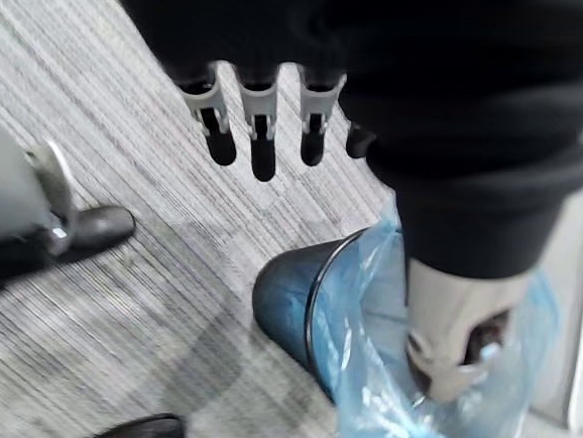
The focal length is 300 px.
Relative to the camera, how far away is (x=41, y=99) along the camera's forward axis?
1.424 ft

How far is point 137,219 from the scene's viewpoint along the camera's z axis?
0.46 meters

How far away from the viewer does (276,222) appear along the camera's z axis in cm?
55.3

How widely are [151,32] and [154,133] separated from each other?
460 millimetres

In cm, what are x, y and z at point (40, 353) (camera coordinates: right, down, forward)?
(-33.1, 17.8, 39.9)

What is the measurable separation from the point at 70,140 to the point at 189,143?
16.1 cm

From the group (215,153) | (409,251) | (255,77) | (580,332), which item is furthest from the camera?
(580,332)

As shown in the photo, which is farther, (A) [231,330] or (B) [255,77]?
(A) [231,330]

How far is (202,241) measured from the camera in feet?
1.62

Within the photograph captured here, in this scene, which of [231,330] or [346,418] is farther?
[231,330]

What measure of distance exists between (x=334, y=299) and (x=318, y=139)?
155 mm

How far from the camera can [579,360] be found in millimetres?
390

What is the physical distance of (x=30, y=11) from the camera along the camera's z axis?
44.2 cm

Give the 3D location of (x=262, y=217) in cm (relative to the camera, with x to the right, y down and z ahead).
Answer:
(-5.1, -0.3, 54.3)

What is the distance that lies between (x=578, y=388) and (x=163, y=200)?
2.067 feet

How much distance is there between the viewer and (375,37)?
50 millimetres

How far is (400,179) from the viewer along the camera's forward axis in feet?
0.19

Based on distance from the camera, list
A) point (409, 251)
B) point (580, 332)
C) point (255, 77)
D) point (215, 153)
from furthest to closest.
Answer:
point (580, 332) → point (215, 153) → point (255, 77) → point (409, 251)

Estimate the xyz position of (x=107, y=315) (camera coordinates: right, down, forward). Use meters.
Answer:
(-0.262, 0.137, 0.433)

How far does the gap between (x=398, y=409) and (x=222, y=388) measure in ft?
1.20

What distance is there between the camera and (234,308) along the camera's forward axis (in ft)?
1.65

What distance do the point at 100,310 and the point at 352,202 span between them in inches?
18.58
